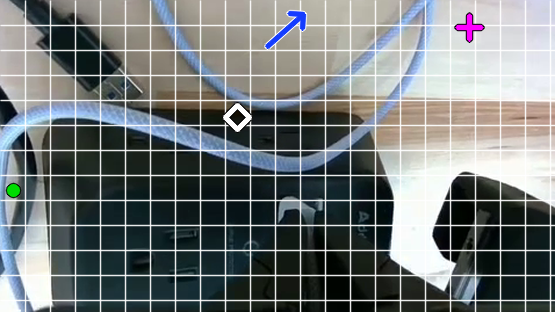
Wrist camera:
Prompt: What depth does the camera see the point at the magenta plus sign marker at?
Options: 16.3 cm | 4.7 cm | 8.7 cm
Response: 16.3 cm

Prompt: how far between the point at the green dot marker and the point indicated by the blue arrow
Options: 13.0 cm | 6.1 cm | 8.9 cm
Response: 13.0 cm

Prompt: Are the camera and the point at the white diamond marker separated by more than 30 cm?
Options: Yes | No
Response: No

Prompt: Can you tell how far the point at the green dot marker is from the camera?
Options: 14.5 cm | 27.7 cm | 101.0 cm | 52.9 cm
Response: 14.5 cm

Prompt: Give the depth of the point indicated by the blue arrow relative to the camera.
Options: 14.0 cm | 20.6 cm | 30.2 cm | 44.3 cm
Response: 14.0 cm

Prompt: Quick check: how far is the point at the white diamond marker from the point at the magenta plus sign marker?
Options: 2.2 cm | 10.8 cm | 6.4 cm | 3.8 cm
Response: 10.8 cm

